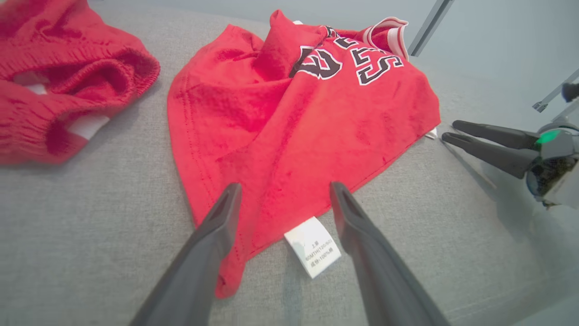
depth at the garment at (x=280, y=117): 19 centimetres
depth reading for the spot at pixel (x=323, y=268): 14 centimetres
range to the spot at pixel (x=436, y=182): 21 centimetres
